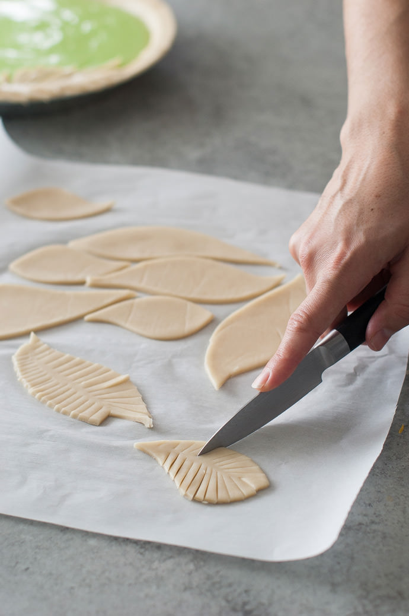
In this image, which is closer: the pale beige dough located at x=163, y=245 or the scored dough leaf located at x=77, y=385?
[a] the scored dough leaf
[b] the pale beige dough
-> [a]
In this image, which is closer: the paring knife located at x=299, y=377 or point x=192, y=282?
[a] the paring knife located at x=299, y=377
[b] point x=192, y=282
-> [a]
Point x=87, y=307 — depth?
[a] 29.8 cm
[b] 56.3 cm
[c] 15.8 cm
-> [b]
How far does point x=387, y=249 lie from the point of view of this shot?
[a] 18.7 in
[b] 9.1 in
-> [a]
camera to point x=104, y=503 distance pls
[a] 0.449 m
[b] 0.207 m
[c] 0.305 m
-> [a]
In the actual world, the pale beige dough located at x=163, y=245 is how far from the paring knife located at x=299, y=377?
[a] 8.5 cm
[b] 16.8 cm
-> [b]
